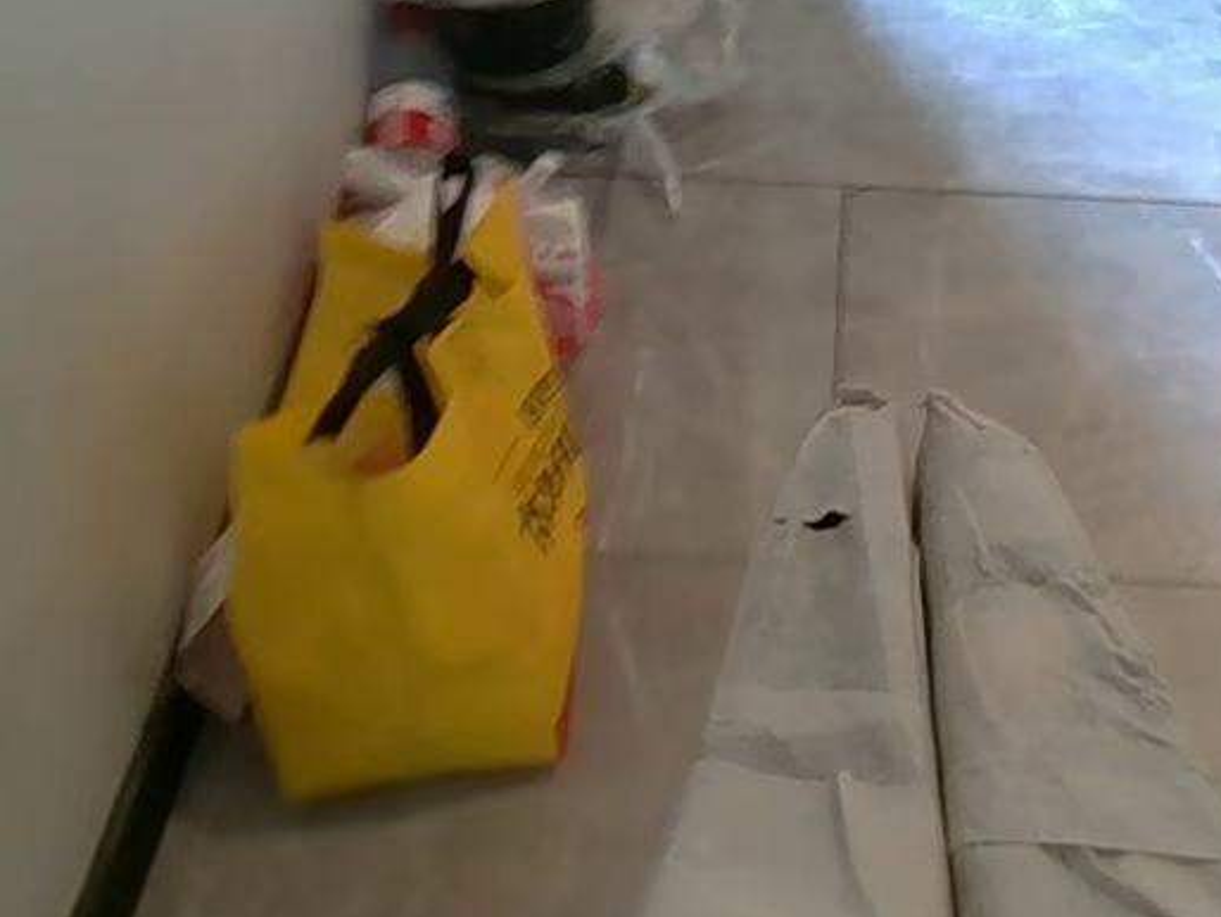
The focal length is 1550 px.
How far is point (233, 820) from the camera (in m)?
0.86
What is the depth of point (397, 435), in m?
0.78
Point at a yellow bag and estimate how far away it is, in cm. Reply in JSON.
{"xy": [435, 428], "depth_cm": 70.9}
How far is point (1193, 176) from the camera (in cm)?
129.2
